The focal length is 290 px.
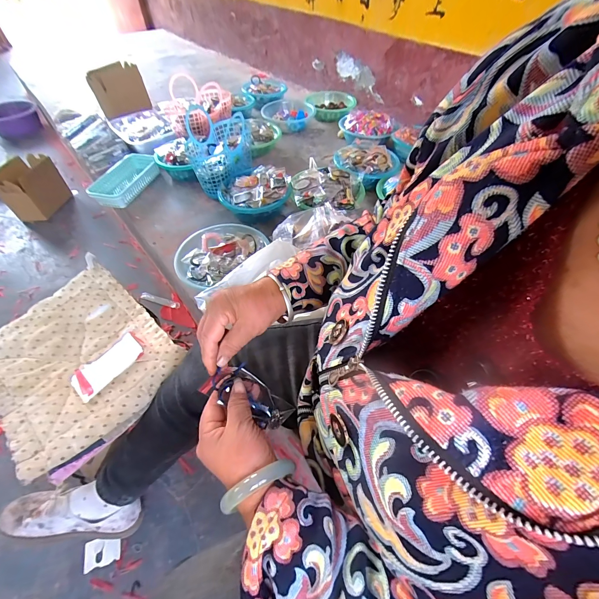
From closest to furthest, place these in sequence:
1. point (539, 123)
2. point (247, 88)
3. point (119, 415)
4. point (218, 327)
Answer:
point (539, 123) < point (218, 327) < point (119, 415) < point (247, 88)

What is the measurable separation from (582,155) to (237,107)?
5.002ft

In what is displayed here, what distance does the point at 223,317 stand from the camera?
30.7cm

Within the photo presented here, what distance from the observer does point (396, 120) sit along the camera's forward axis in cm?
133.8

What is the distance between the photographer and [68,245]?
117.8 cm

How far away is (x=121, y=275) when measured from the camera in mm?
1044

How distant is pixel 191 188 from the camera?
1062mm

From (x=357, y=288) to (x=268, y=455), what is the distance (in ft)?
0.582

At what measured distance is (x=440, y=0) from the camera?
100.3 centimetres

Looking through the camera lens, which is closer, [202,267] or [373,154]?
[202,267]

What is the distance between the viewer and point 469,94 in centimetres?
19.1

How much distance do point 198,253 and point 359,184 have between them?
1.763 feet

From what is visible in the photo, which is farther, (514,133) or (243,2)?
(243,2)

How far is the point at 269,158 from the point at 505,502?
1.301 metres

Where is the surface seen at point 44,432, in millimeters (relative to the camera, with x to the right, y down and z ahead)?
(-409, 213, 466)

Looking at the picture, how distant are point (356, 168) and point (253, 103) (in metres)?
0.825

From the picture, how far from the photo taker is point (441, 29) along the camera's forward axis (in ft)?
3.370

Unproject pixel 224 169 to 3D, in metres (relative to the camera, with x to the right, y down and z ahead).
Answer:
(-0.245, -0.422, 0.950)

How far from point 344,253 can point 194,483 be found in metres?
0.631

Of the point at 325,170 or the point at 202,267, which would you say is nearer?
the point at 202,267

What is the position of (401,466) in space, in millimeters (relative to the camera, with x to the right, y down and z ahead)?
(62, 102, 178)

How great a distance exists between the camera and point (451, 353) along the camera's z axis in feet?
0.581

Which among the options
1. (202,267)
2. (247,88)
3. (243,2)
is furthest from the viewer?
(243,2)
